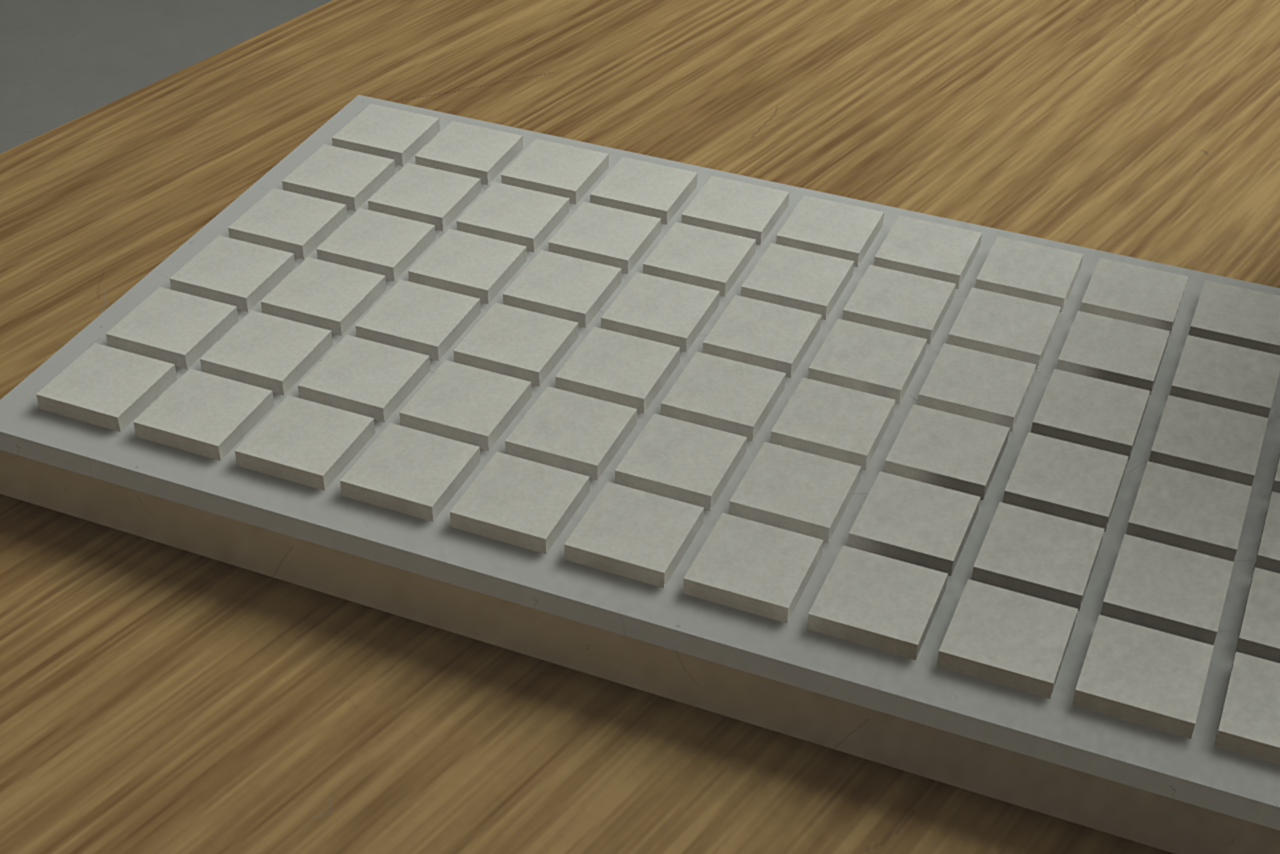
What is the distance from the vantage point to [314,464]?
28.4 centimetres

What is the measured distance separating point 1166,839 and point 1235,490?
0.206ft

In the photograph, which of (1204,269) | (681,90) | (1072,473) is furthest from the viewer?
(681,90)

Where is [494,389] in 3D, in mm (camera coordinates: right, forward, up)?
(-24, 300, 6)

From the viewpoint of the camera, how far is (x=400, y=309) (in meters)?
0.319

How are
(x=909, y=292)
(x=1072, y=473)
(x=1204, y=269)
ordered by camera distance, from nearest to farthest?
(x=1072, y=473) < (x=909, y=292) < (x=1204, y=269)

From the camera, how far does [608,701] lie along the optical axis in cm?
26.8

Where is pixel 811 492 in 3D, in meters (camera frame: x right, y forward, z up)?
(0.026, 0.280, -0.010)

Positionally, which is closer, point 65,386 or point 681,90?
point 65,386

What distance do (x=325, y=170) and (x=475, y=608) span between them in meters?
0.122

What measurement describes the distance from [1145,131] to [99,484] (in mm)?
244

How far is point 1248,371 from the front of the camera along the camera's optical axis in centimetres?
30.6

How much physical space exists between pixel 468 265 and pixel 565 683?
92 mm

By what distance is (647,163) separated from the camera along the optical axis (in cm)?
36.1

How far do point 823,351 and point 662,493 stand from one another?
0.148 feet

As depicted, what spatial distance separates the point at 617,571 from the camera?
0.269 m

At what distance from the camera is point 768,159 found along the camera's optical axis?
15.63 inches

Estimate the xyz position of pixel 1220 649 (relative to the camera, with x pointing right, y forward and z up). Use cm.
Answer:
(8.2, 25.7, -3.1)

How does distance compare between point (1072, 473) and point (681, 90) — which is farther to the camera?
point (681, 90)

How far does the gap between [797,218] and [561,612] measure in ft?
0.366

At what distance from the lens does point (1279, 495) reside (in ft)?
0.918

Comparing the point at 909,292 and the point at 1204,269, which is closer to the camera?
the point at 909,292

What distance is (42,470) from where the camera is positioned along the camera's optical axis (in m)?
0.294
